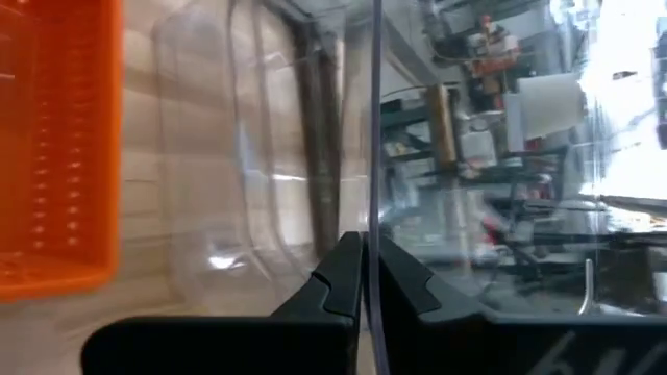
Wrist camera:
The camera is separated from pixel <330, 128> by 41cm.
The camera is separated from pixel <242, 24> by 32cm.
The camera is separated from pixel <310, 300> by 6cm.
